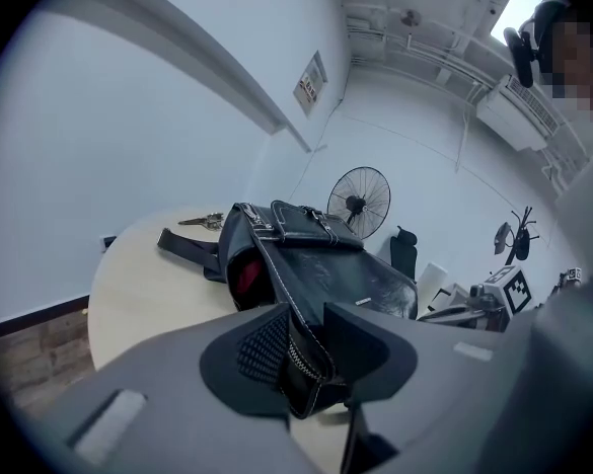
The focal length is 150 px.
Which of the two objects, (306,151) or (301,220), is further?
(306,151)

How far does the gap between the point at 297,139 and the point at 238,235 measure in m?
1.616

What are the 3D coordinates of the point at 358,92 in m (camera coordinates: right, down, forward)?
(0.818, -1.959, 1.469)

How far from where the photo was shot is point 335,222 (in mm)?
279

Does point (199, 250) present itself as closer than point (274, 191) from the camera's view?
Yes

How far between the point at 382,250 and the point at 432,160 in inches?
50.08

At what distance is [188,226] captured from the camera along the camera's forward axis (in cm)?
37.5

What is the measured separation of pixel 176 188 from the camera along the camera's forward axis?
768 mm

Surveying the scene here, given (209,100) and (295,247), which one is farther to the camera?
(209,100)

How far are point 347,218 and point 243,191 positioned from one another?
104.9cm

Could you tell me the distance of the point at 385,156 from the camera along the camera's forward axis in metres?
1.495

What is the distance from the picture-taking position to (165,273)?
0.683ft

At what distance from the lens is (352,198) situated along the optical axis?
1.439 metres

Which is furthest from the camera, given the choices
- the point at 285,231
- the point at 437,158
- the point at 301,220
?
the point at 437,158

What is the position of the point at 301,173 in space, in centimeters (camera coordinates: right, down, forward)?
(6.0, -81.1, 185.2)

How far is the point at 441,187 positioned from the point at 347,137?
1.309 meters

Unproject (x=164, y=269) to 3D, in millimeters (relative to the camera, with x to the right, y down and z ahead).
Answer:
(-224, 58, 214)

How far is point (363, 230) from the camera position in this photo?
4.885 feet

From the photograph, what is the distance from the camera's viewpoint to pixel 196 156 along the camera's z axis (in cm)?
77.2

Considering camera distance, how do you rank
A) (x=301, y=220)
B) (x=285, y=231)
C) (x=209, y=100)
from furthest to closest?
1. (x=209, y=100)
2. (x=301, y=220)
3. (x=285, y=231)

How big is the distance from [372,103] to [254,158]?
67.94 inches

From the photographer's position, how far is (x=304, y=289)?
0.459 ft

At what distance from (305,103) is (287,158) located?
579mm
